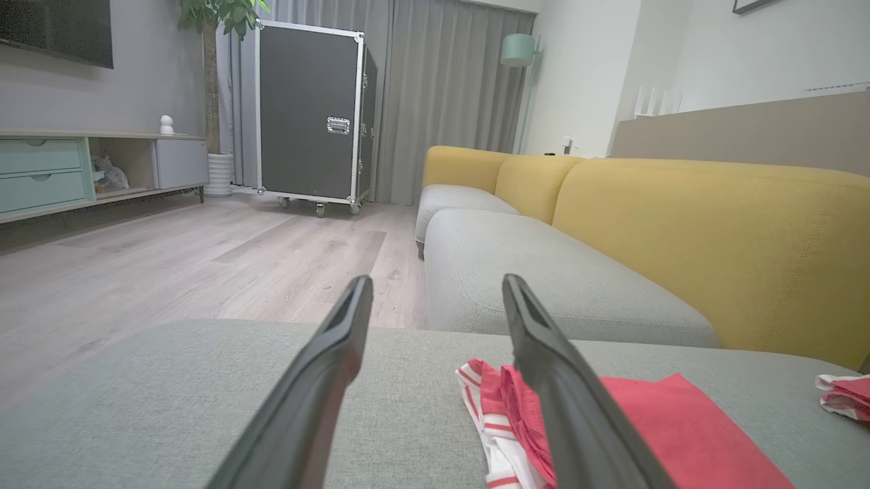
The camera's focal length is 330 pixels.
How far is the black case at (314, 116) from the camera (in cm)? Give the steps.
Actual size: about 116.9 cm
Edge pixels: (313, 201), (316, 26)
Apparent size = sqrt((316 - 313)^2 + (201 - 26)^2) = 175 px
Distance from the camera = focal length * actual size / apparent size = 330 * 116.9 / 175 = 220.4 cm
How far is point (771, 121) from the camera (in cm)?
93.0
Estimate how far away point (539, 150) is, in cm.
279.6
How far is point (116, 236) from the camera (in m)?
1.616
